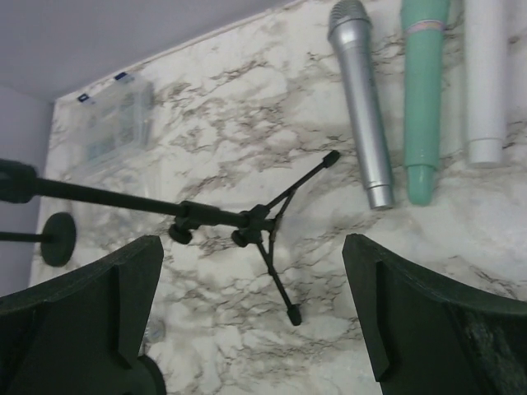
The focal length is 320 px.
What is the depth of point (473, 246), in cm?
29.1
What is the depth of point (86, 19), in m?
0.501
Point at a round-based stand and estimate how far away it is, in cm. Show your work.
Position in the image: (59, 228)
Endpoints: (55, 266), (62, 213)
Size in pixels = √((62 − 55)² + (266 − 213)²) = 53 px
Physical size ≈ 10.4 cm
Depth = focal length × physical size ÷ size in pixels = 320 × 10.4 ÷ 53 = 62.8 cm
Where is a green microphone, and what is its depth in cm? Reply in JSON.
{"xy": [423, 16], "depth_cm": 30.8}
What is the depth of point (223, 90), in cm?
48.0
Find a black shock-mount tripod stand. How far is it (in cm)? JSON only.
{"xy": [20, 184], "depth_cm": 16.2}
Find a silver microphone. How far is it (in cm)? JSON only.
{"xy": [350, 24], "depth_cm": 34.5}
